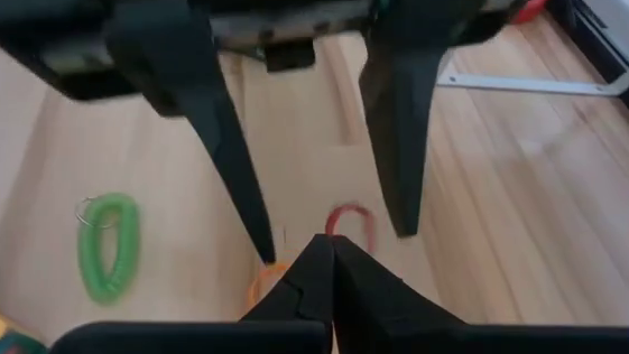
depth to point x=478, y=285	9 in
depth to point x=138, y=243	8 in
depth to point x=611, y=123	14 in
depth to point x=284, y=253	9 in
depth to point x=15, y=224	8 in
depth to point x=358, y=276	3 in
